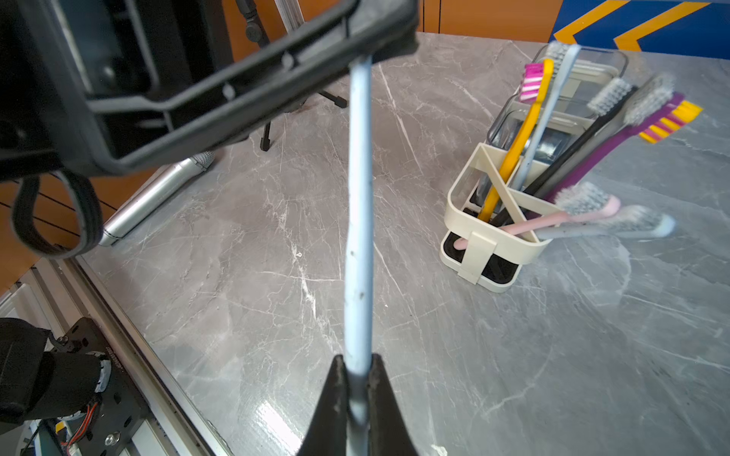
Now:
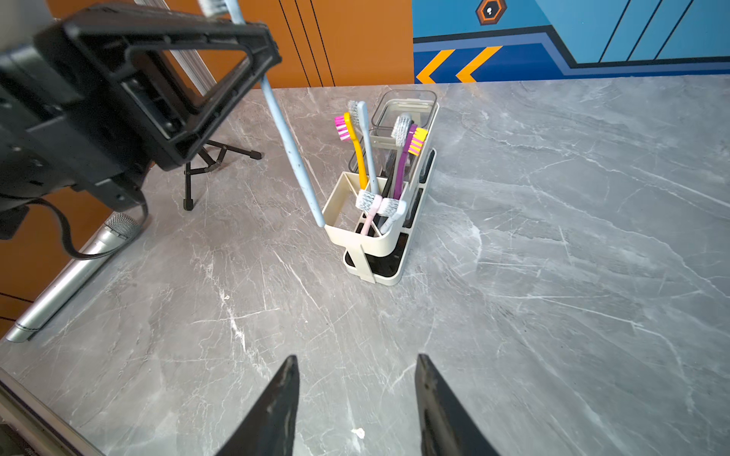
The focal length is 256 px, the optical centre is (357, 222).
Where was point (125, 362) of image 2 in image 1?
[195, 293]
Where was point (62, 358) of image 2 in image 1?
[139, 272]
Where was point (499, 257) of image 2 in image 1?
[656, 296]
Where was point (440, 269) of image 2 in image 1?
[565, 289]
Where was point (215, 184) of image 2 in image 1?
[293, 128]
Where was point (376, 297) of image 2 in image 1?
[476, 301]
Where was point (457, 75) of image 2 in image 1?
[616, 39]
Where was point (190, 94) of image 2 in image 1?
moved
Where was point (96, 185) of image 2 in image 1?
moved
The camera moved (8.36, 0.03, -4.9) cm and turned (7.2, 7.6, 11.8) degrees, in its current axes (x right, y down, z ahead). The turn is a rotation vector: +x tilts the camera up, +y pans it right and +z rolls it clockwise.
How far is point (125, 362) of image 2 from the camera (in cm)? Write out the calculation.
Same point in image 1: (195, 293)
Lens distortion: small, but non-square pixels can throw off triangulation
Depth by eye ~ 36.2 cm
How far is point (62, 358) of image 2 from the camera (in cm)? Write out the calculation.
Same point in image 1: (139, 272)
Lens distortion: small, but non-square pixels can throw off triangulation
Depth by eye ~ 38.9 cm
